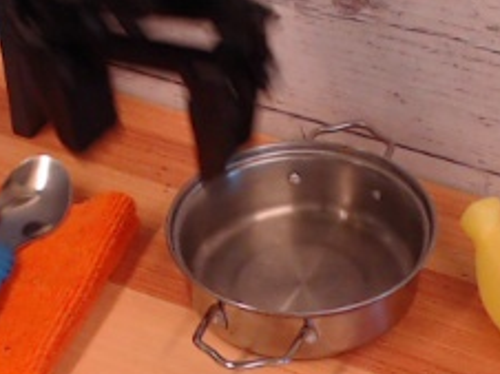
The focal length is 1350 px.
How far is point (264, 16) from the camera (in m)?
0.424
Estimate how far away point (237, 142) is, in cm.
47.9
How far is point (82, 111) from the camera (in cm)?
48.7
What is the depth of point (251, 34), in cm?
43.1
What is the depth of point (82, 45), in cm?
46.4
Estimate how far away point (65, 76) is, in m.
0.470
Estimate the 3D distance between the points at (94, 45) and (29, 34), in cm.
2.2
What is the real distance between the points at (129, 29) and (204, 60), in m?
0.038
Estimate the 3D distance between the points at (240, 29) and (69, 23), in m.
0.064
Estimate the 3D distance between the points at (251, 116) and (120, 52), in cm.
5.0
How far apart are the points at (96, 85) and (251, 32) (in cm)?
8.4
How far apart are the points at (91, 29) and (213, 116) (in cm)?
5.4
